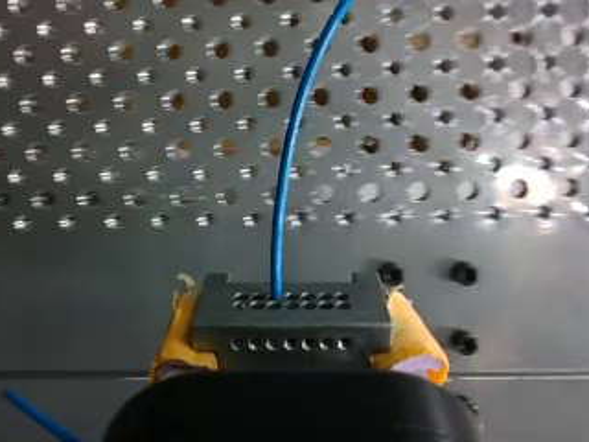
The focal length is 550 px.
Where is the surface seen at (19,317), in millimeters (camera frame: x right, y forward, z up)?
(-123, 244, -43)

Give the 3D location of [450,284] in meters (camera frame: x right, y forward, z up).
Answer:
(0.066, 0.237, -0.027)

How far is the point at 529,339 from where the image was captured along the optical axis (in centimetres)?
23.9

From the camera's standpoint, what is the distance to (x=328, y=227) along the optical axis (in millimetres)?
235

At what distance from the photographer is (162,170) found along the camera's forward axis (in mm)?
234

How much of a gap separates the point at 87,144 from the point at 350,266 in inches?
4.84

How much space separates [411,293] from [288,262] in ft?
0.179

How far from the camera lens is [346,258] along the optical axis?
0.237 m

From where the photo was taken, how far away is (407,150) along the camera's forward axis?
0.756ft

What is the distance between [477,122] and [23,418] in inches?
9.42

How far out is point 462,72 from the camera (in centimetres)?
22.6

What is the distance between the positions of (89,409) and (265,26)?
0.607 feet

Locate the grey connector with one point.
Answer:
(291, 325)

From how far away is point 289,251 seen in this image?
0.778 feet

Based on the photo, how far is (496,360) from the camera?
24.0 cm
